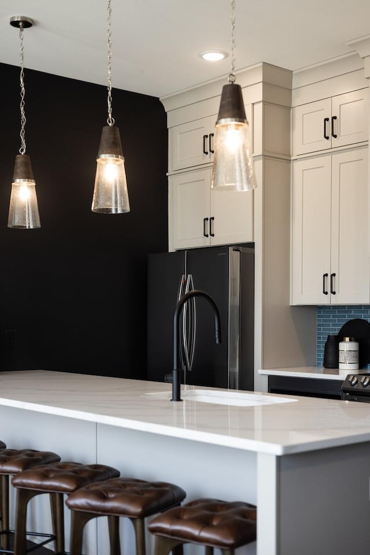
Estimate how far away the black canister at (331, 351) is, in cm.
462.9
